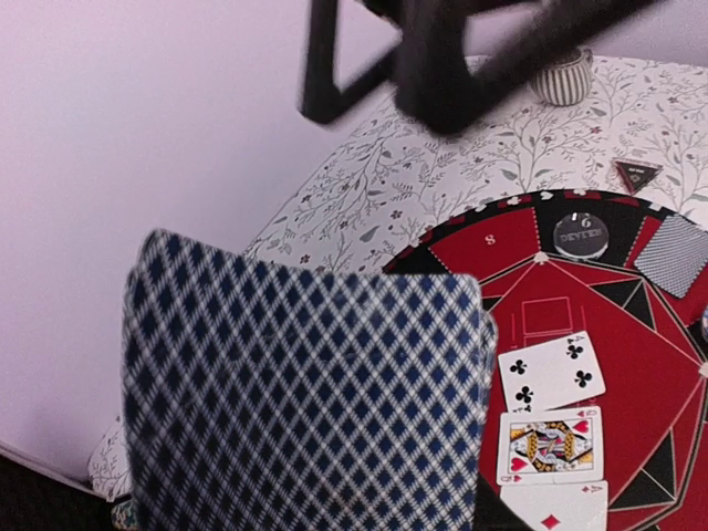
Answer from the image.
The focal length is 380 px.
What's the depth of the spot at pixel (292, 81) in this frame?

About 59.8 centimeters from the camera.

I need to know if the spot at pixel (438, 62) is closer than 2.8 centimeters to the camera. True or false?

False.

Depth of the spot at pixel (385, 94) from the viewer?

I'd say 76.8 centimeters.

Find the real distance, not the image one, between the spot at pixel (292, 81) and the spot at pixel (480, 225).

They're about 40.9 centimeters apart.

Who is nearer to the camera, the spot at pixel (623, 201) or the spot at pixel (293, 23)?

It looks like the spot at pixel (623, 201) is nearer.

